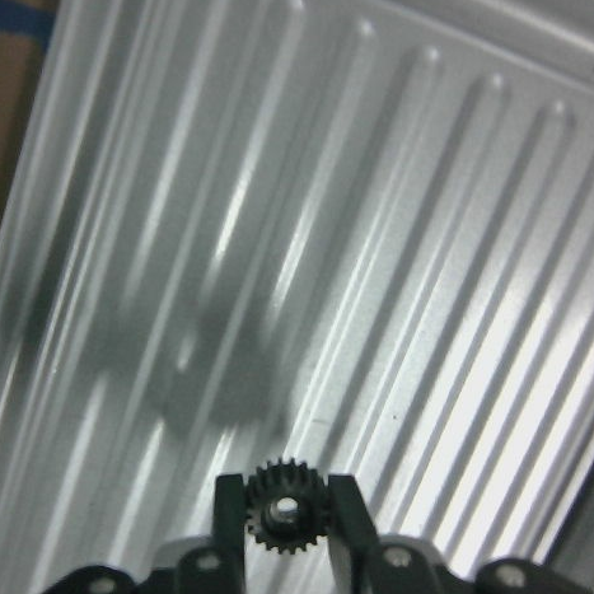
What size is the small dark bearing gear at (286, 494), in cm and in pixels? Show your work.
Physical size ≈ 2.1 cm
Endpoints: (286, 462), (286, 550)
Size in pixels = 550 − 462 = 88 px
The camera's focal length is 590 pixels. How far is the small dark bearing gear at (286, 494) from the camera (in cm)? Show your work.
Distance = focal length × physical size / size in pixels = 590 × 2.1 / 88 = 14.1 cm
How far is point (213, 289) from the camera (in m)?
0.166
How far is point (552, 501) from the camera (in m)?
0.187
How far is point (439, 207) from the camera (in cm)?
16.6
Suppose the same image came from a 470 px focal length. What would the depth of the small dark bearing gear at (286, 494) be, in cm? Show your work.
Distance = focal length × physical size / size in pixels = 470 × 2.1 / 88 = 11.2 cm
